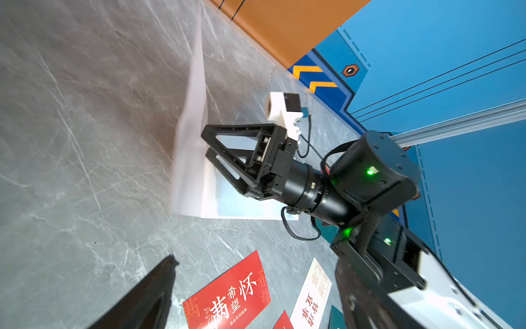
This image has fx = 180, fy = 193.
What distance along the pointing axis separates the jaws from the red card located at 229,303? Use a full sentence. The remaining forward travel before the fingers are even with the red card located at 229,303 is 0.103 m.
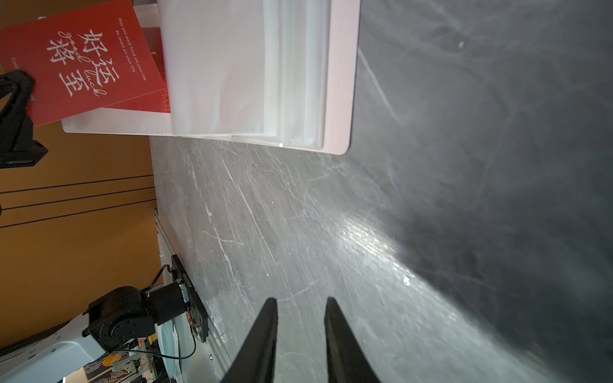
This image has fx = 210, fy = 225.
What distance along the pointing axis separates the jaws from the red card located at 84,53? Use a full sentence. The remaining forward travel before the fingers are even with the red card located at 84,53 is 0.204 m.
